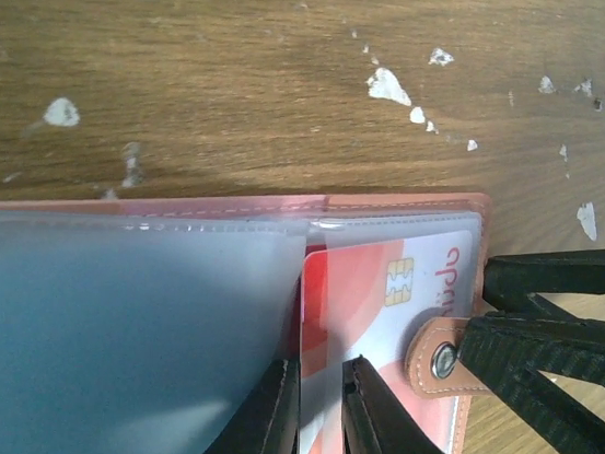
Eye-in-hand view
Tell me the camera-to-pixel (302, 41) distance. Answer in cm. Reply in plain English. Roughly 8.7 centimetres from the viewpoint.
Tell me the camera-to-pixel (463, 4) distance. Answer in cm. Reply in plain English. Roughly 10.8 centimetres from the viewpoint.
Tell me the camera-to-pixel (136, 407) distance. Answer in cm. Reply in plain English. Roughly 7.5 centimetres from the viewpoint.
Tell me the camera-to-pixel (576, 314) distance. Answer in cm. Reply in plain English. Roughly 17.3 centimetres from the viewpoint.
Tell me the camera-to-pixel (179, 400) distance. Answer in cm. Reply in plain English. Roughly 7.9 centimetres from the viewpoint.
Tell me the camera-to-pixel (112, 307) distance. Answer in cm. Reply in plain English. Roughly 7.1 centimetres from the viewpoint.
